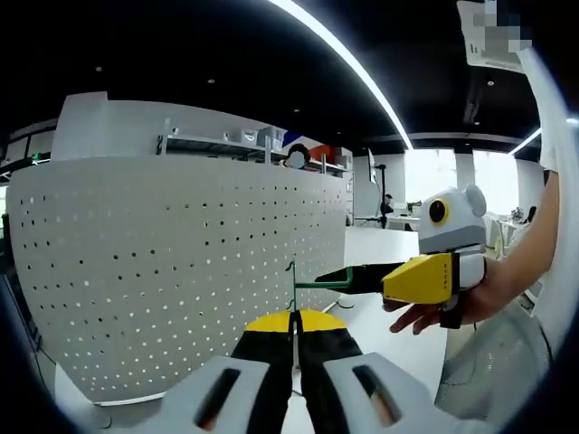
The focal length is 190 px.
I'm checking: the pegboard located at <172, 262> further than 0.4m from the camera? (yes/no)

No.

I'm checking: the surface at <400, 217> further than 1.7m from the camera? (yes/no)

Yes.

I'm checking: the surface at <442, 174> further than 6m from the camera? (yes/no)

No.

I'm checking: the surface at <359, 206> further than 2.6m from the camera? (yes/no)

Yes.

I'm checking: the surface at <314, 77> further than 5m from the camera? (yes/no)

No.

